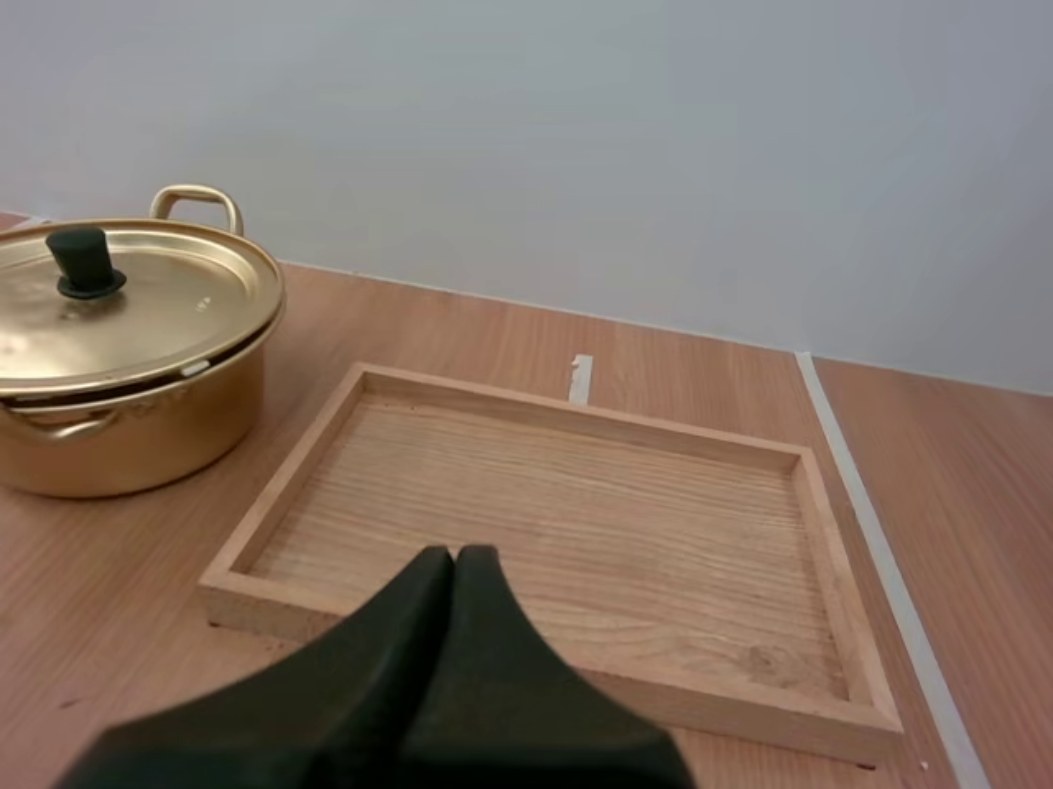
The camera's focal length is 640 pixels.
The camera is 232 mm above the table.
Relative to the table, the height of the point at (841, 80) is 186 mm.
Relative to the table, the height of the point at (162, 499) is 0 mm.
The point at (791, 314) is 30 mm above the table.
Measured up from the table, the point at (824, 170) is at 134 mm.
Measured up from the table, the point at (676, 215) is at 88 mm.
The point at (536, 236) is 56 mm above the table.
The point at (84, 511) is 0 mm above the table.
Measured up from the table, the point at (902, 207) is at 119 mm.
